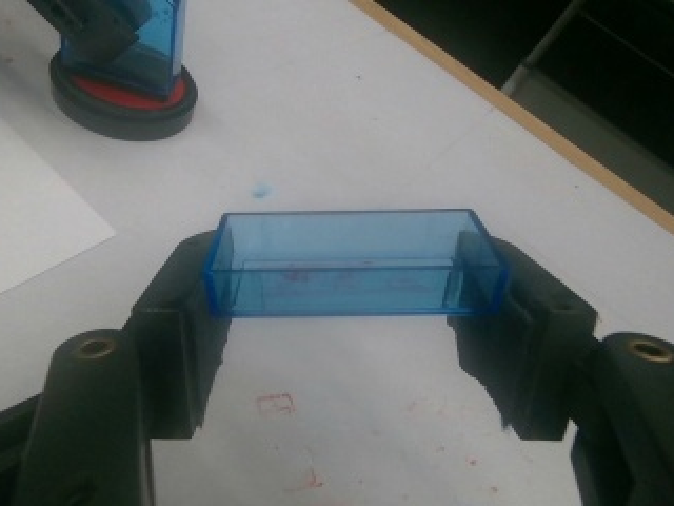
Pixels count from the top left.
Point (584, 222) is how far from the camera, in inches? A rough figure will do.

Around 13 inches

Please verify whether the lens is less than 30 inches from point (424, 108). Answer yes or no.

Yes

Estimate the distance from the camera to point (298, 241). (Unit: inches) A rough figure will do.

Around 3 inches

Are the camera and point (236, 348) less than 20 inches apart? Answer yes or no.

Yes

How far is point (437, 138) from me, looking through this camera, in inches? A rough figure will do.

Around 13 inches

I'm wondering how far point (236, 348) is from point (424, 108). (Unit: inches) A rough figure will do.

Around 10 inches

How much more distant than point (378, 283) is point (150, 24), in inches? A rough figure will do.

Around 5 inches

